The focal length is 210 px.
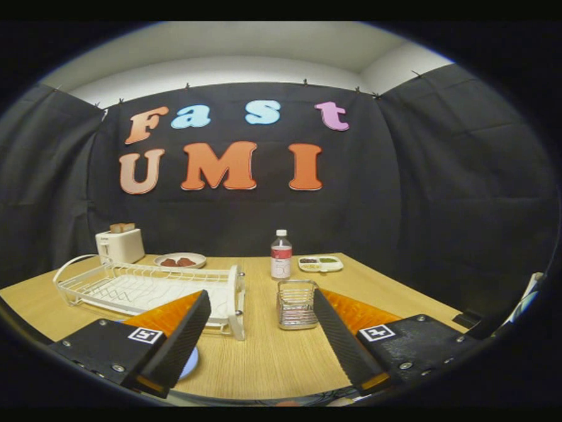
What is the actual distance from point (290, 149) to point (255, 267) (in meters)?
0.61

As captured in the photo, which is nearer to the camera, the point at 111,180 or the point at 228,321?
the point at 228,321

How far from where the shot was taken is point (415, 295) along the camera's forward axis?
0.42 metres

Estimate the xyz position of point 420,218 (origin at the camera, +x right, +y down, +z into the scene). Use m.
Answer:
(0.719, 0.029, 0.882)

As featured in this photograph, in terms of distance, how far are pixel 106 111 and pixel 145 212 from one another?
34.79 inches

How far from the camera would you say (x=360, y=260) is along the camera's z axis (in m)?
0.95

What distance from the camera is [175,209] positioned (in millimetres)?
850

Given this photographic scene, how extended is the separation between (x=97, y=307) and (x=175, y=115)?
102.9cm

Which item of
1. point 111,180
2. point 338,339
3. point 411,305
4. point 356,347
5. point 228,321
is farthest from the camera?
point 111,180

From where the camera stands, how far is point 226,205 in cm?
88.0

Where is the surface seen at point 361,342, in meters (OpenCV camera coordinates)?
(0.038, 0.064, 0.067)

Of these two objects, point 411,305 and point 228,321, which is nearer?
point 228,321

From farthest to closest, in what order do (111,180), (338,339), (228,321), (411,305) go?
1. (111,180)
2. (411,305)
3. (228,321)
4. (338,339)

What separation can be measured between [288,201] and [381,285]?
1.820 feet

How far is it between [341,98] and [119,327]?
1295 millimetres

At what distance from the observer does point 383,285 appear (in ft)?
1.73

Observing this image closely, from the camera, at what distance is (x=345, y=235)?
0.94 meters

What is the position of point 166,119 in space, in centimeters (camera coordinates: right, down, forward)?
(-57.4, -56.2, 85.7)

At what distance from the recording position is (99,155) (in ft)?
2.60

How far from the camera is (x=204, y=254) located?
2.822ft

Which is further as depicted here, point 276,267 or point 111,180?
point 111,180

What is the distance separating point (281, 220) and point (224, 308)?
0.56 m

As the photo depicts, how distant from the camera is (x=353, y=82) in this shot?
110.5 cm
